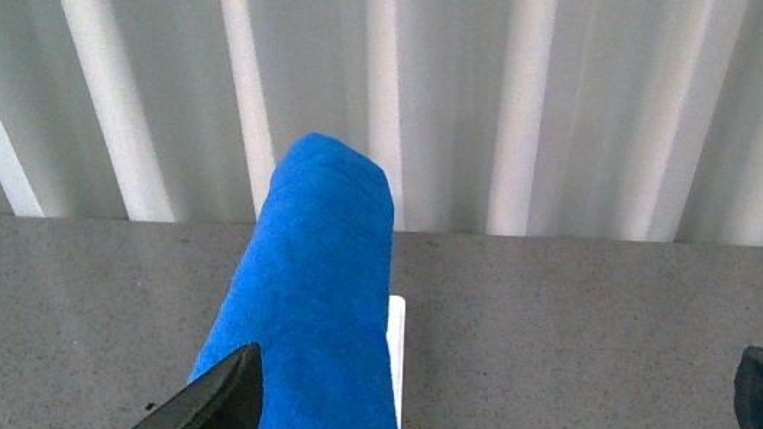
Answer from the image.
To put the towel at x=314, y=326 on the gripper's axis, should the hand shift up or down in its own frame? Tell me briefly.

Shift down.

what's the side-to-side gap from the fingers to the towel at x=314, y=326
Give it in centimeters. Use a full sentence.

The lateral offset of the towel at x=314, y=326 from the gripper fingertips is 7.4 cm left.

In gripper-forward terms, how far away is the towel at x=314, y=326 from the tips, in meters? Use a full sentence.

Along where the gripper points, the separation between its tips and the towel at x=314, y=326 is 0.161 m.

